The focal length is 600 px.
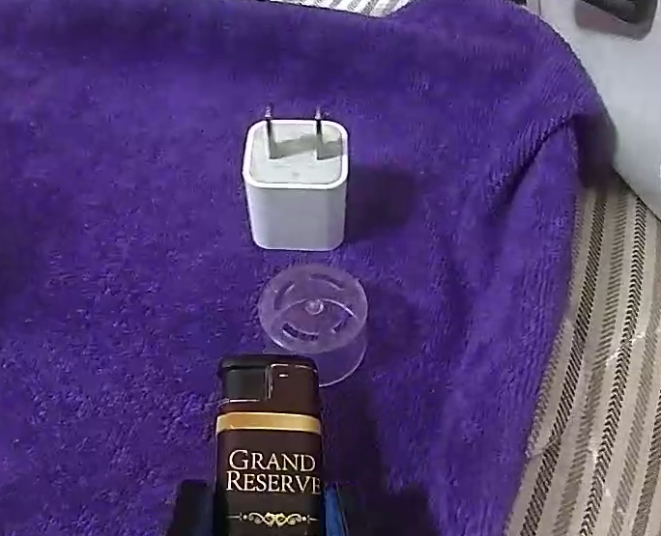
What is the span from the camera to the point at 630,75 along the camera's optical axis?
156 millimetres

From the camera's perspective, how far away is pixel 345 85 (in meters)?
0.197

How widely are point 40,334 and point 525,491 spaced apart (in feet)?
0.472

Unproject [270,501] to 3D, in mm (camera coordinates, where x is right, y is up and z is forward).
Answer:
(-12, -46, 112)

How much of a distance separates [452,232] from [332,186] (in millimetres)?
43

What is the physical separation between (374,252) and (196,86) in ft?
0.316

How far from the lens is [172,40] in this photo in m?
0.208

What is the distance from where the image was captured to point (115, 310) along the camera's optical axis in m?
0.164

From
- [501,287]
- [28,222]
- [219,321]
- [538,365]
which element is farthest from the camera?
[28,222]

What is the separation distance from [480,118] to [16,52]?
0.640ft

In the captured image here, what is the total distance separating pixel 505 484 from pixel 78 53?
0.725ft

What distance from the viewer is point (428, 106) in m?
0.189

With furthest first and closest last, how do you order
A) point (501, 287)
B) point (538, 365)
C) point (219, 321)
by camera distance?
1. point (219, 321)
2. point (501, 287)
3. point (538, 365)

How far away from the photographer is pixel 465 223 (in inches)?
6.80

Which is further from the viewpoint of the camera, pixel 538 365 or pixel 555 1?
pixel 555 1

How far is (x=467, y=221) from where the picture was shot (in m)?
0.172

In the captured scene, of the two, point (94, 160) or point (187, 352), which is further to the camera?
point (94, 160)

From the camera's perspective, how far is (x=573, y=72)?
16.1 centimetres

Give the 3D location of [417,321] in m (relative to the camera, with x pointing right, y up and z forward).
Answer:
(0.024, -0.014, 0.162)

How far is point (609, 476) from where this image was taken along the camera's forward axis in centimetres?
14.3

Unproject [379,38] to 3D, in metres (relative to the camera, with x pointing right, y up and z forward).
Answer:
(0.017, 0.076, 0.186)

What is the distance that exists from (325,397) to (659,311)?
0.112 m

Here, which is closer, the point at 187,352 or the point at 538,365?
the point at 538,365
